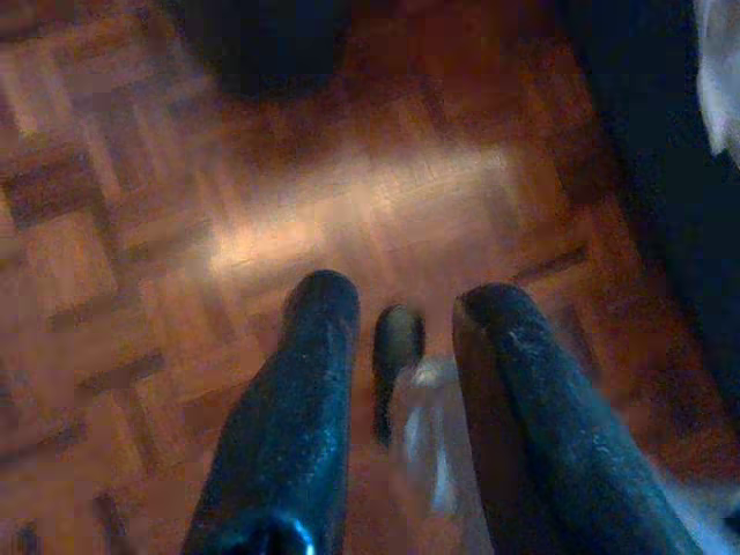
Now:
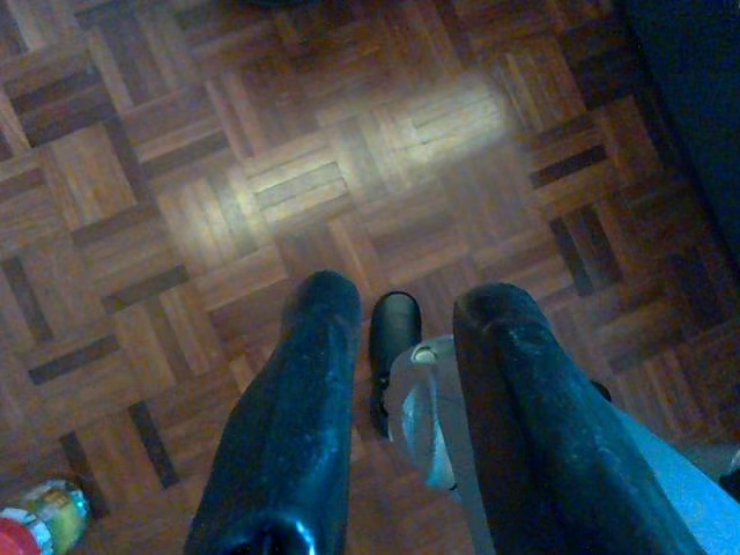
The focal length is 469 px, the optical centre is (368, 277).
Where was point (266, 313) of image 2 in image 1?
hidden
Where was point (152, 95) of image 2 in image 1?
[140, 181]
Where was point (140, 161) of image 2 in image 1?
[124, 246]
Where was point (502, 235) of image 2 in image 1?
hidden
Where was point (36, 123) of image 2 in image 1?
[23, 206]
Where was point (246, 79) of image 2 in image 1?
[235, 170]
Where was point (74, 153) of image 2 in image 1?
[58, 236]
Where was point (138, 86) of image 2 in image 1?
[127, 173]
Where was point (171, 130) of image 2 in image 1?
[157, 217]
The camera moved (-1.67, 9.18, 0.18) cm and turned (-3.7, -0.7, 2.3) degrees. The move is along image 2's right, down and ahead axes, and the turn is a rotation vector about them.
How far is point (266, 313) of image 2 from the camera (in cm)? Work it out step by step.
Match in image 1: hidden, so can't triangulate
Depth by eye ≈ 66.0 cm
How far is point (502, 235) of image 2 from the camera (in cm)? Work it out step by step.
Match in image 1: hidden, so can't triangulate
Depth by eye ≈ 68.0 cm
